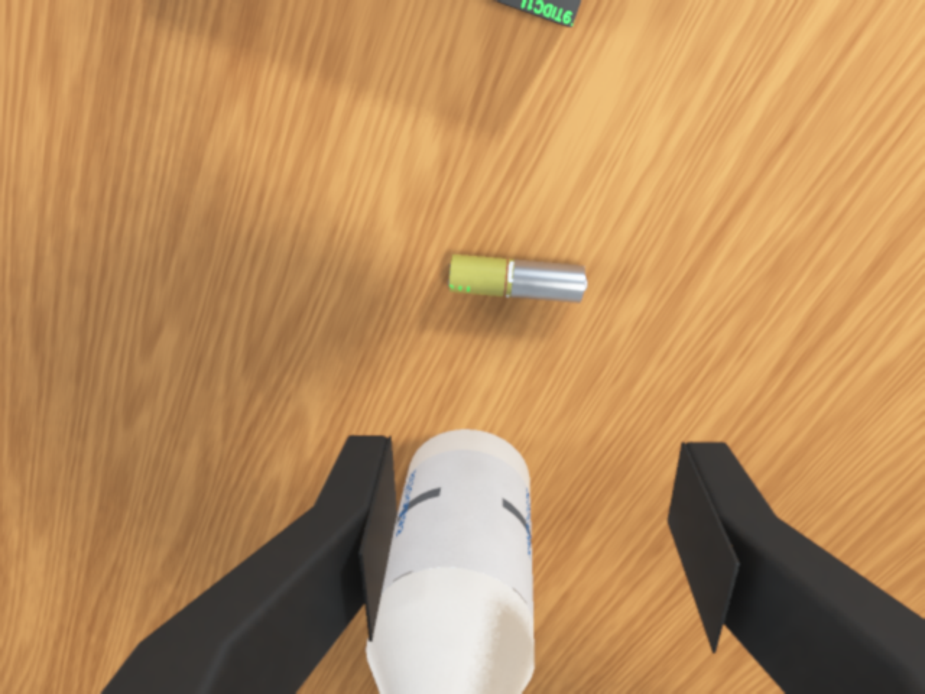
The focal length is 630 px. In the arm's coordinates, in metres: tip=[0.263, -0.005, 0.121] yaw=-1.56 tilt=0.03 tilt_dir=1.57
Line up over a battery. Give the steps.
Battery: pixel (518, 278)
Going straight down, the gripper lands at: (526, 296)
Offset right in the image ≈ -0.003 m
Offset up in the image ≈ 0.008 m
Image right, in the arm's axes = (cos(yaw), sin(yaw)) = (cos(-1.56), sin(-1.56)) = (0.011, -1.000)
Image up, in the arm's axes = (-sin(yaw), cos(yaw)) = (1.000, 0.011)
Move = offset right × image right + offset up × image up = -0.003 × (0.011, -1.000) + 0.008 × (1.000, 0.011) = (0.008, 0.003) m
New position = tip + move = (0.263, -0.005) + (0.008, 0.003) = (0.271, -0.002) m
Length of the move = √(0.008² + 0.003²) = 0.009 m
Lined up before the move (within 0.02 m)? 0.009 < 0.02, so yes
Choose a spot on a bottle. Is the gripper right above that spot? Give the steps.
Bottle: pixel (458, 573)
Going straight down, the gripper lands at: (526, 296)
Offset right in the image ≈ -0.020 m
Offset up in the image ≈ -0.070 m
Image right, in the arm's axes = (cos(yaw), sin(yaw)) = (cos(-1.56), sin(-1.56)) = (0.011, -1.000)
Image up, in the arm's axes = (-sin(yaw), cos(yaw)) = (1.000, 0.011)
Move = offset right × image right + offset up × image up = -0.020 × (0.011, -1.000) + (-0.070) × (1.000, 0.011) = (-0.070, 0.019) m
New position = tip + move = (0.263, -0.005) + (-0.070, 0.019) = (0.193, 0.014) m
Length of the move = √((-0.070)² + 0.019²) = 0.073 m
Lined up (within 0.02 m)? 0.073 ≥ 0.02, so no
